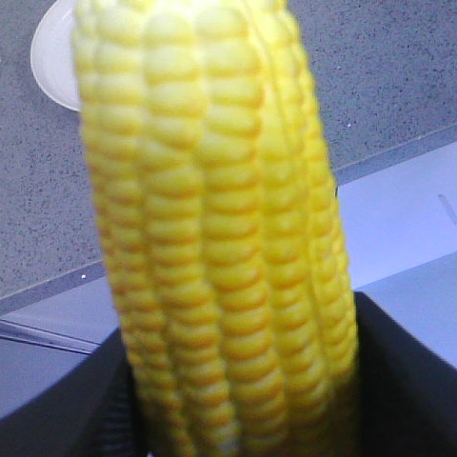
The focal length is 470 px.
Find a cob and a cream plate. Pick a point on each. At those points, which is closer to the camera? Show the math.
Cob: pixel (213, 183), depth: about 7.5 cm
Cream plate: pixel (49, 49), depth: about 53.3 cm
Compare the depths: 7.5 < 53.3
Closer: cob
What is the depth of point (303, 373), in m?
0.087
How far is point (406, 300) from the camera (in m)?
1.175
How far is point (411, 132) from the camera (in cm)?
44.8
